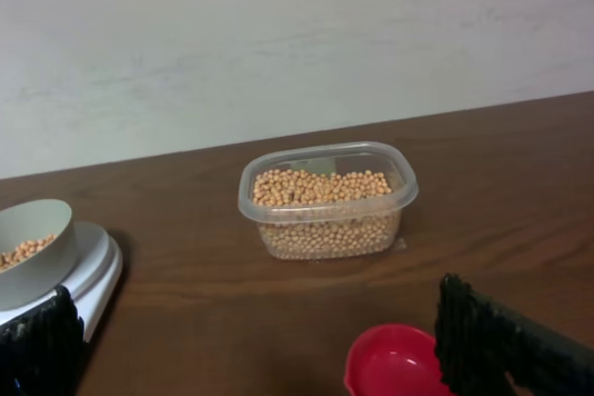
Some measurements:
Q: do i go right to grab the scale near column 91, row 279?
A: No
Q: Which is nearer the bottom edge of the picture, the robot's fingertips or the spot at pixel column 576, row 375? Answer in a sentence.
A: The spot at pixel column 576, row 375 is closer to the bottom edge than the robot's fingertips.
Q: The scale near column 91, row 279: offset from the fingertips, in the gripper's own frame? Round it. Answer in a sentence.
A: Move 0.15 meters to the left, 0.14 meters down and 0.20 meters forward.
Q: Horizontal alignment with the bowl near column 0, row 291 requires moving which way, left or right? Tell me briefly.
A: Left!
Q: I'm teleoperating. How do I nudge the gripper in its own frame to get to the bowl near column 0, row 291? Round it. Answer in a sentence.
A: It's 0.20 meters to the left, 0.12 meters down and 0.16 meters forward.
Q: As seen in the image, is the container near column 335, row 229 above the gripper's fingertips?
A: Yes.
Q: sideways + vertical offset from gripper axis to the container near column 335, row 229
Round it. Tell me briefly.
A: It's 0.08 meters to the right and 0.09 meters down.
